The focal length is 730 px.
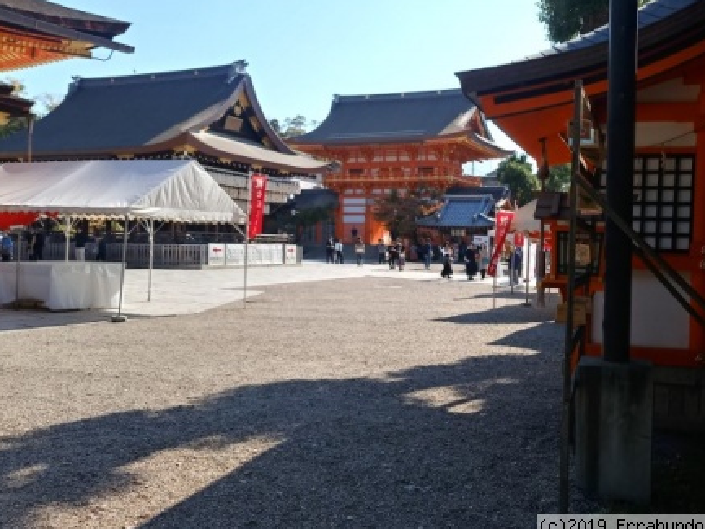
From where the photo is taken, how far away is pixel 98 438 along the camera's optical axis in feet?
17.8

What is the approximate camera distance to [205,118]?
34.6 meters

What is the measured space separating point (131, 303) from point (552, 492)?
42.9ft

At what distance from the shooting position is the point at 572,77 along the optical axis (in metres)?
5.82

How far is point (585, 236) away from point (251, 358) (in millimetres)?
4980

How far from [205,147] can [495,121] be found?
27126mm

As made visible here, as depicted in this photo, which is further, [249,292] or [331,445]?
[249,292]

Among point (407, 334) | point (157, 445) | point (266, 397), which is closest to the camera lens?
point (157, 445)

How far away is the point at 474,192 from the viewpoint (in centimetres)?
4741

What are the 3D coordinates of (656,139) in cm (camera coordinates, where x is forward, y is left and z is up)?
(603, -258, 106)

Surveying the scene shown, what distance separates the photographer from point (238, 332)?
11.9 m

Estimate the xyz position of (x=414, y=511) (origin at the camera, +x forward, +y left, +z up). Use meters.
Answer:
(4.02, -0.34, -1.37)

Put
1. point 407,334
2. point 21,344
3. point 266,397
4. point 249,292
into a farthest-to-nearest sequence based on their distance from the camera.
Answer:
point 249,292, point 407,334, point 21,344, point 266,397

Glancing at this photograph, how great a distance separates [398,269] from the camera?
3518 centimetres

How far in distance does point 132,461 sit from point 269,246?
101 feet

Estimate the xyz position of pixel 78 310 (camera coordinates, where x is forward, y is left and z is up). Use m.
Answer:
(14.13, 5.18, -0.86)

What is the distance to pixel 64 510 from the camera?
3.98 metres

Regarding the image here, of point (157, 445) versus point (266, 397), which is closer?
point (157, 445)

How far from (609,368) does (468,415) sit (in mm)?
2298

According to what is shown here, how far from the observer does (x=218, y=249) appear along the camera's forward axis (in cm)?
3185

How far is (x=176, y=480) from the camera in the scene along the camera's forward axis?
4.50m

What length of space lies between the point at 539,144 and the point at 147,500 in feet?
19.4

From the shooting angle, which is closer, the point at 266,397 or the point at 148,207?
the point at 266,397
